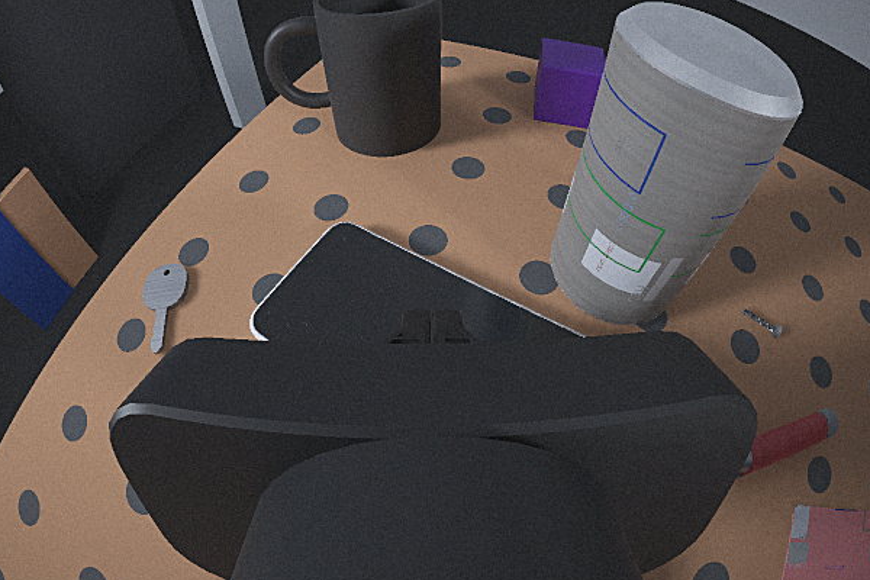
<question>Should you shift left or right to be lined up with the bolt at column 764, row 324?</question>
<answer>right</answer>
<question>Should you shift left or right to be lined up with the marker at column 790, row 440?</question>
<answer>right</answer>
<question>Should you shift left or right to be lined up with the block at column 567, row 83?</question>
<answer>right</answer>
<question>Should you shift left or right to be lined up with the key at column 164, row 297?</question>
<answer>left</answer>
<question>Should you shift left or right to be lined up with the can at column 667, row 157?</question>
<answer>right</answer>
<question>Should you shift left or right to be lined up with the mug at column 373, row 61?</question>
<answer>left</answer>
